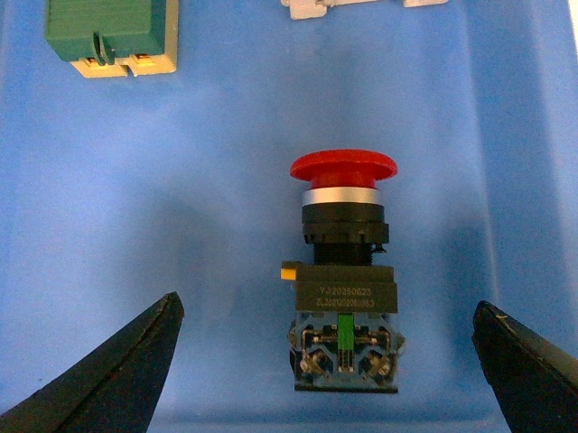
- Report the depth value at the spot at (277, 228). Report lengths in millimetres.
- It's roughly 148 millimetres from the lens.
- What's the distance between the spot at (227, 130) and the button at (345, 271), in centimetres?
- ~8.7 centimetres
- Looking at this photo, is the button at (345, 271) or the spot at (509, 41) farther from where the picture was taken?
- The spot at (509, 41) is further away.
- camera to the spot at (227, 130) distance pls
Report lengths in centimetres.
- I'd estimate 16.0 centimetres.
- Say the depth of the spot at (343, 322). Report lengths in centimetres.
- I'd estimate 10.7 centimetres.
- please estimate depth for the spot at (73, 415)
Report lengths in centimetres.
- Maybe 6.1 centimetres.
